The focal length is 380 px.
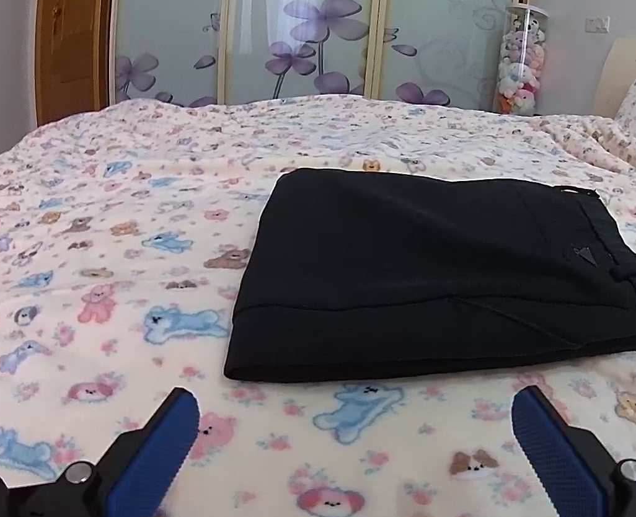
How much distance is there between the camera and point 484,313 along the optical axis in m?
0.196

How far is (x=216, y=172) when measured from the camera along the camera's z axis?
500 mm

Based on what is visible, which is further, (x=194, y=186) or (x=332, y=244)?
(x=194, y=186)

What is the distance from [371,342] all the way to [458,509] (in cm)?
9.7

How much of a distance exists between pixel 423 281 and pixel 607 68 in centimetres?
163.5

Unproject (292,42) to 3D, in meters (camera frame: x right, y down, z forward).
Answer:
(-0.168, -1.214, 1.897)

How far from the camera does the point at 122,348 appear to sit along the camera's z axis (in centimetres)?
20.3

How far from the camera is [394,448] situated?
15.4 cm

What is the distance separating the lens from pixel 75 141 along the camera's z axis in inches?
26.64

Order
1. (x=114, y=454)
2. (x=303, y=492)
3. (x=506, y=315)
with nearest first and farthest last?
1. (x=114, y=454)
2. (x=303, y=492)
3. (x=506, y=315)

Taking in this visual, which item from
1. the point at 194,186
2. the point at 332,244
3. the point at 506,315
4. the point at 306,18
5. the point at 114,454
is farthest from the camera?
the point at 306,18

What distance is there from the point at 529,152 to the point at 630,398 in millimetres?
762

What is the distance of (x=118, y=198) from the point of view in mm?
423

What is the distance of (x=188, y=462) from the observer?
0.469ft

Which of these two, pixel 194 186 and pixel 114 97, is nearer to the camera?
pixel 194 186

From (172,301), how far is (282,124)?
2.579 feet

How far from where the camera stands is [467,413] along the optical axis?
170mm

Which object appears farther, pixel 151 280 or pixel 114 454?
pixel 151 280

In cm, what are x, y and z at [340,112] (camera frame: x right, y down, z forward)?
(5.9, -43.1, 106.6)

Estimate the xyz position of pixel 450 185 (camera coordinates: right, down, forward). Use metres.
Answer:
(0.115, -0.065, 0.315)

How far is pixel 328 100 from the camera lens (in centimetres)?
116.4

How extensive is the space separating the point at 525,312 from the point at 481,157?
0.559 m

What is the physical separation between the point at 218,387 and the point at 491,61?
94.65 inches
